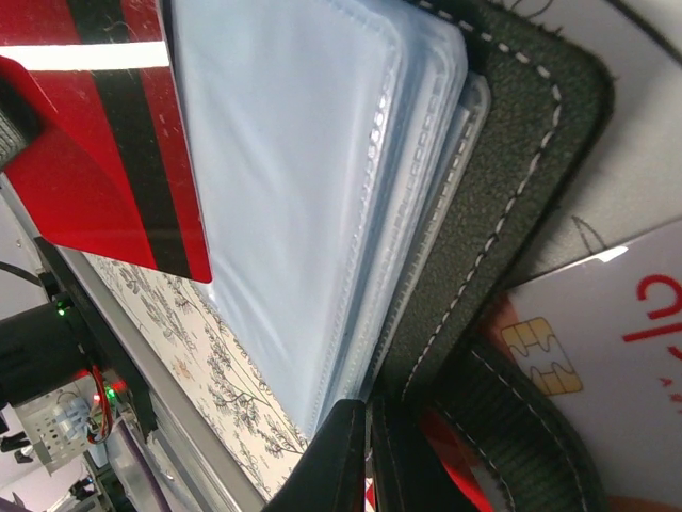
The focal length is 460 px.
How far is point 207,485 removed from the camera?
272 millimetres

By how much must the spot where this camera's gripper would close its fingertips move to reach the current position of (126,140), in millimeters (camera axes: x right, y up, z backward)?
(-56, 61, -11)

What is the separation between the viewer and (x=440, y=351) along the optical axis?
69mm

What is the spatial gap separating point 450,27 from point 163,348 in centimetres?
23.2

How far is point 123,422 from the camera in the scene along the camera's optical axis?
0.427 metres

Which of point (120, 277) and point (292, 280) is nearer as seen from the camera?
point (292, 280)

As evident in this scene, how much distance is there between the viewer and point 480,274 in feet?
0.195

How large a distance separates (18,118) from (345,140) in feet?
0.265

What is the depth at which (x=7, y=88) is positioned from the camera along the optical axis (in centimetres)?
10.0

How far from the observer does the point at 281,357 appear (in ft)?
0.355

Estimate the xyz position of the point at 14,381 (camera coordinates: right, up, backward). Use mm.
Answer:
(-220, -84, -317)

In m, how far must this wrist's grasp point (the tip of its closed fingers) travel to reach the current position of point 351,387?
0.012

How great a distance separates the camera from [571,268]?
55 mm

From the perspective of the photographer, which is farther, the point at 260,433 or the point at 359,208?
the point at 260,433

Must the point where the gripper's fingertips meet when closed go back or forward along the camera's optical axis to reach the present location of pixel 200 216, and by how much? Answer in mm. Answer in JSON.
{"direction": "forward", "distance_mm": 19}

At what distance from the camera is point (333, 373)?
90 millimetres

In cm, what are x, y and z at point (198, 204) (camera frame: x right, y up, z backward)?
(-3.4, 1.2, -11.1)

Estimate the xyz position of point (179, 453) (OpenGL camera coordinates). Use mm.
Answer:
(-105, -129, -302)

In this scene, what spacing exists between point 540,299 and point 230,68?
62 millimetres

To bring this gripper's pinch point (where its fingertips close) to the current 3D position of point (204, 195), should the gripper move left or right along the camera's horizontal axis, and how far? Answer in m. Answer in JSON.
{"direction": "left", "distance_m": 0.039}

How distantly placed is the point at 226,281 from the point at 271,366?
24 millimetres

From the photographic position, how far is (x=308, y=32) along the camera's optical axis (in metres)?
0.061

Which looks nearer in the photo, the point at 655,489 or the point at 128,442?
the point at 655,489

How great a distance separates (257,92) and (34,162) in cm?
7.1

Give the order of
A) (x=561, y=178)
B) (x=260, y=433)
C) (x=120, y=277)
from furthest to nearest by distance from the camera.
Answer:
1. (x=120, y=277)
2. (x=260, y=433)
3. (x=561, y=178)

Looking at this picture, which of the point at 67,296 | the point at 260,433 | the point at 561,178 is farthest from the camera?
the point at 67,296

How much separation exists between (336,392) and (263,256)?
1.25 inches
